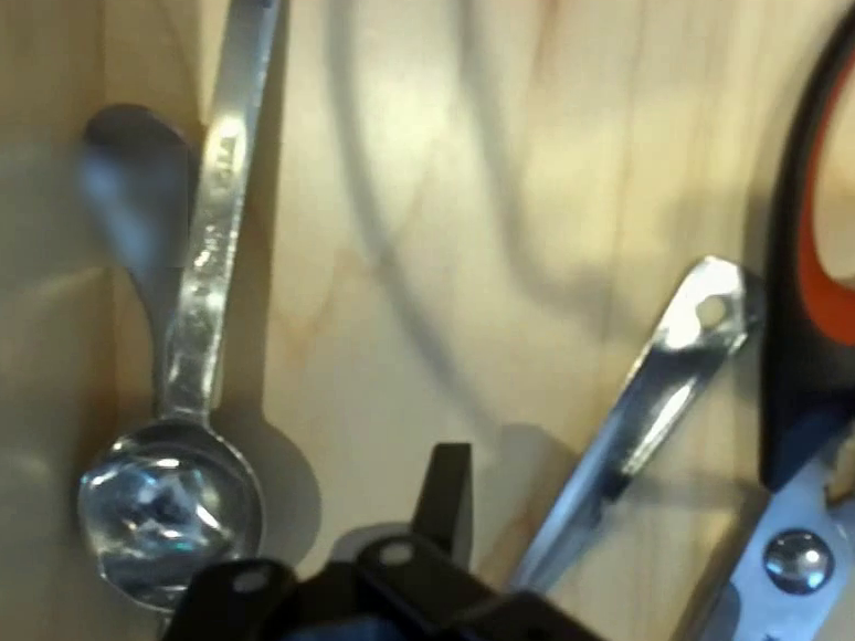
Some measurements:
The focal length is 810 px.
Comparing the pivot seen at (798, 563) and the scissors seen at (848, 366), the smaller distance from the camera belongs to the scissors.
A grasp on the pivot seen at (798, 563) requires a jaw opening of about 1.5 cm.
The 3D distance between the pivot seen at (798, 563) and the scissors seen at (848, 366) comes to 5.1 cm.
